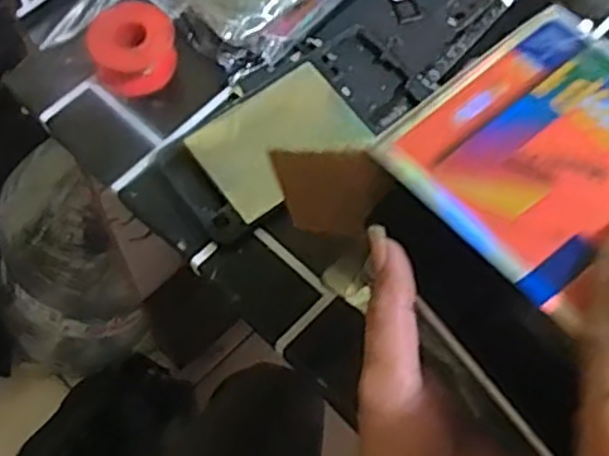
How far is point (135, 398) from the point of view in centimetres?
97.0

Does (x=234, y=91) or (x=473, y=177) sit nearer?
(x=473, y=177)

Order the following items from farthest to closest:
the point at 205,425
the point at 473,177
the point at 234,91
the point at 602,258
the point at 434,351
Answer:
the point at 205,425, the point at 234,91, the point at 434,351, the point at 473,177, the point at 602,258

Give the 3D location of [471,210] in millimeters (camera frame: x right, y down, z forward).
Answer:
(61, -6, 280)

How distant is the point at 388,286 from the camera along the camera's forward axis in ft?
0.96

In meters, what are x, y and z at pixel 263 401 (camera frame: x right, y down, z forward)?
(-0.039, 0.165, 0.680)

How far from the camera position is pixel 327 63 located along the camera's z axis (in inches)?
18.49

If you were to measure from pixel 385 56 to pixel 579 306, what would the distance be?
26.7cm

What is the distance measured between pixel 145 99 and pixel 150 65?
2.3cm

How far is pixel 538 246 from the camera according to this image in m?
0.27

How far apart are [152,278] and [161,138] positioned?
0.46 m

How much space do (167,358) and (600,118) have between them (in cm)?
93.5

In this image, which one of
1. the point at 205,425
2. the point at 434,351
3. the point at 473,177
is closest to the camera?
the point at 473,177

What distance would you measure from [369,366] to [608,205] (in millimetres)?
103

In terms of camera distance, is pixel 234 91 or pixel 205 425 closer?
pixel 234 91

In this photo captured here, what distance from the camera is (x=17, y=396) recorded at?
1.10 m

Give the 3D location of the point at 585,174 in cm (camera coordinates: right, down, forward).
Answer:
(10.1, -1.9, 28.1)

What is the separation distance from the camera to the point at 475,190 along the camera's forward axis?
28.4 centimetres

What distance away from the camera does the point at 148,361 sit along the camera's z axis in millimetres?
1084

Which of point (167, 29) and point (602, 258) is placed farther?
point (167, 29)

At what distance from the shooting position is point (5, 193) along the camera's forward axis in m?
0.92

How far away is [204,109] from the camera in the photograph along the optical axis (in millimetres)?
460

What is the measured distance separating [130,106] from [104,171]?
0.162ft
